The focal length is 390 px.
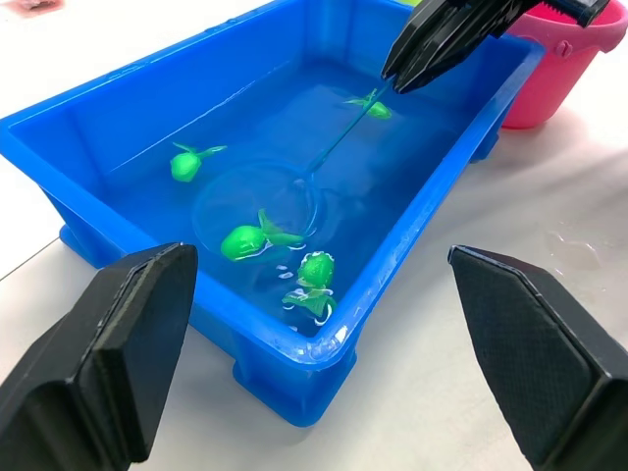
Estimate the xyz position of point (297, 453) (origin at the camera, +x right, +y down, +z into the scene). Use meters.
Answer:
(-0.005, 0.097, 0.170)

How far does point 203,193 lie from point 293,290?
9.0 centimetres

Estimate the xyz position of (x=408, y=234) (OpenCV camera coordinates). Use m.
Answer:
(0.039, 0.000, 0.151)

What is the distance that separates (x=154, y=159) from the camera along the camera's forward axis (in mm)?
252

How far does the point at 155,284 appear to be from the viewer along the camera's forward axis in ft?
0.23

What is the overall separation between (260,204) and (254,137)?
0.232ft

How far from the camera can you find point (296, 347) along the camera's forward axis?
0.377 ft

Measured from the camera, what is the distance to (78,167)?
214 millimetres

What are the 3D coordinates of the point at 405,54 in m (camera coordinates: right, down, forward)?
(0.053, -0.098, 0.211)

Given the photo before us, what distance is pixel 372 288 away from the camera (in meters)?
0.13

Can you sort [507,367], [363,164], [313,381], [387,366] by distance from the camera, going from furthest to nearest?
[363,164], [387,366], [313,381], [507,367]

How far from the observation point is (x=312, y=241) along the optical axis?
22.1cm

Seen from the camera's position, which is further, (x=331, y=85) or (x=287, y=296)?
(x=331, y=85)

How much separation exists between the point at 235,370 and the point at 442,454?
102 millimetres

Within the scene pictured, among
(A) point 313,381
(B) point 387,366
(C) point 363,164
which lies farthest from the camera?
(C) point 363,164

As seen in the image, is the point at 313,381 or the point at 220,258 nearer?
the point at 313,381

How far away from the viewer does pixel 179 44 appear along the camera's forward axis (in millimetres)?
234

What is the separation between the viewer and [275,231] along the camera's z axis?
22.3cm

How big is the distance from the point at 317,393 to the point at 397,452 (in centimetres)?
4.8

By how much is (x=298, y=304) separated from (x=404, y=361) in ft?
0.20

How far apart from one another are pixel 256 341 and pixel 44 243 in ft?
0.59

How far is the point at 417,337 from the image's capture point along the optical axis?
20.7 cm

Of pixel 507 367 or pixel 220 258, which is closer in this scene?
pixel 507 367
